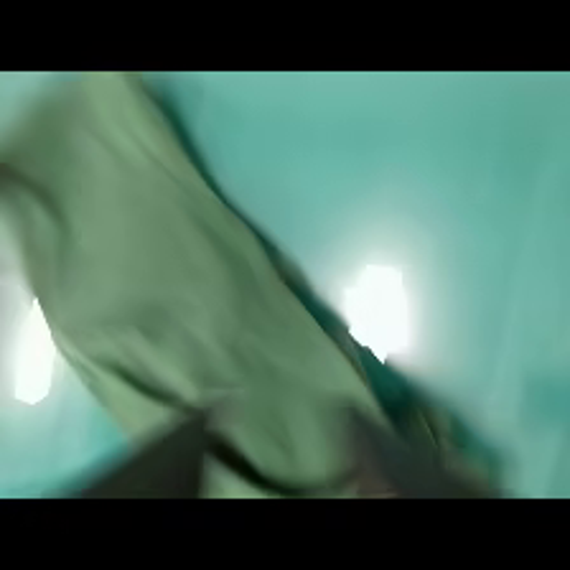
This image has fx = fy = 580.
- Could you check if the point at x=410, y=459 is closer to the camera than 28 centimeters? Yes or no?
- Yes.
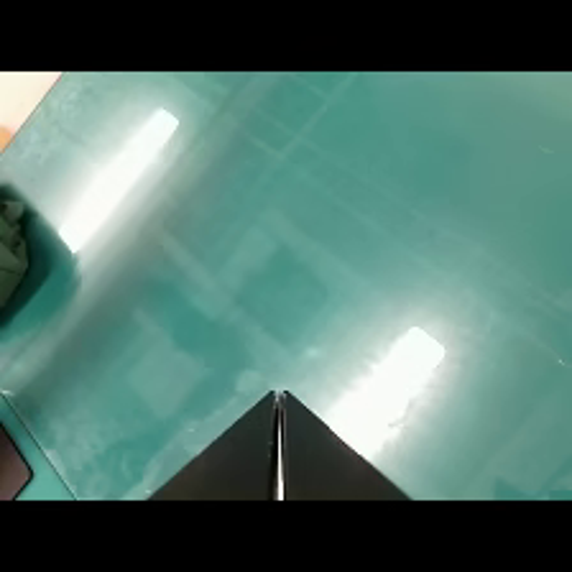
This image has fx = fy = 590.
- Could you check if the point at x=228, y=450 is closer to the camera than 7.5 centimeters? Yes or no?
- No.
